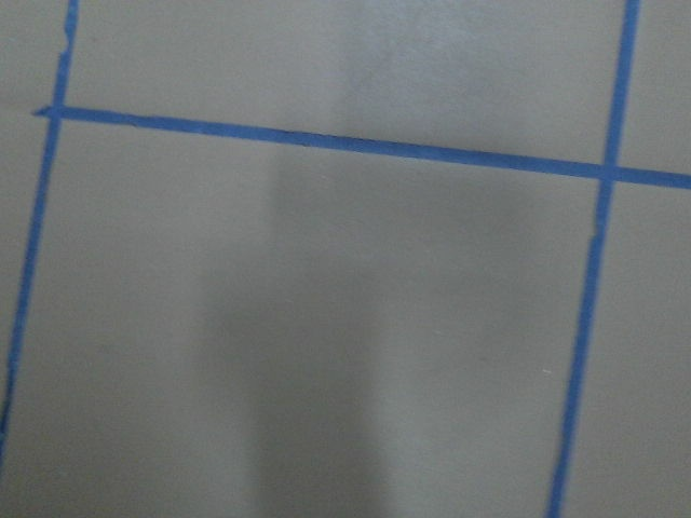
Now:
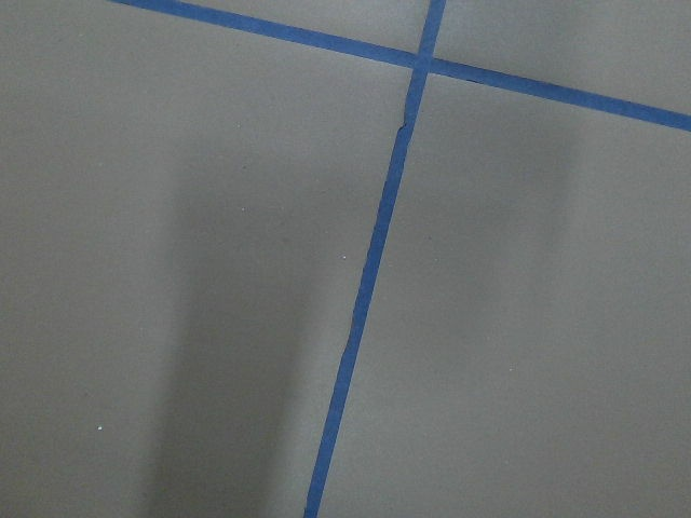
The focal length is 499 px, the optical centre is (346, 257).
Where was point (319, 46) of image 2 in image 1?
[496, 166]
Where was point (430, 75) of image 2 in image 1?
[611, 182]
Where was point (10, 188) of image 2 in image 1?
[199, 333]
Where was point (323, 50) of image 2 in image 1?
[501, 169]
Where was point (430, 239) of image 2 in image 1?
[631, 344]
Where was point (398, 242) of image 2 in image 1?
[599, 351]
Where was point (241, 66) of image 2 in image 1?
[420, 193]
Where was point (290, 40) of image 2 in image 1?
[467, 163]
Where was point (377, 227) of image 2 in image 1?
[575, 337]
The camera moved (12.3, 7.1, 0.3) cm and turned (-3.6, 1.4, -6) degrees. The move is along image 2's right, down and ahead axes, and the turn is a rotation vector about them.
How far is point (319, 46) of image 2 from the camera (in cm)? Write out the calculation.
In image 1: (496, 166)
Lens distortion: small
Without the rotation = (496, 166) rotated by (3.6, -1.4, 6) degrees = (495, 150)
Shift in x = 495 − 319 = 176 px
Pixels from centre = 495 − 346 = 149 px
Depth = (focal length × move right − pixels from centre × move ahead) ÷ shift = (499 × 12.3 − 149 × 0.3) ÷ 176 = (6137.7 − 44.7) ÷ 176 = 6093 ÷ 176 = 34.6 cm
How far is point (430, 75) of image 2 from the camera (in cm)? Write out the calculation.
In image 1: (611, 182)
Lens distortion: small
Without the rotation = (611, 182) rotated by (3.6, -1.4, 6) degrees = (606, 178)
Shift in x = 606 − 430 = 176 px
Pixels from centre = 606 − 346 = 260 px
Depth = (focal length × move right − pixels from centre × move ahead) ÷ shift = (499 × 12.3 − 260 × 0.3) ÷ 176 = (6137.7 − 78) ÷ 176 = 6059.7 ÷ 176 = 34.4 cm
